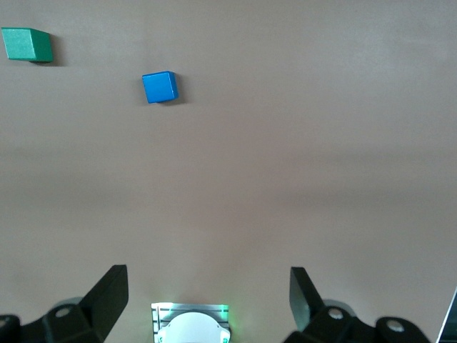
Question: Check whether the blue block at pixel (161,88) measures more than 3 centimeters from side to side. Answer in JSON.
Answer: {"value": true}

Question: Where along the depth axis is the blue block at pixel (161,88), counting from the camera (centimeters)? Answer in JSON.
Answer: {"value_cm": 49.3}

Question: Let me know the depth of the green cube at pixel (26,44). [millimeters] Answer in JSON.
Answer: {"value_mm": 466}

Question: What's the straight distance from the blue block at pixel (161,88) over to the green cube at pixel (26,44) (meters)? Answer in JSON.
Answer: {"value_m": 0.236}

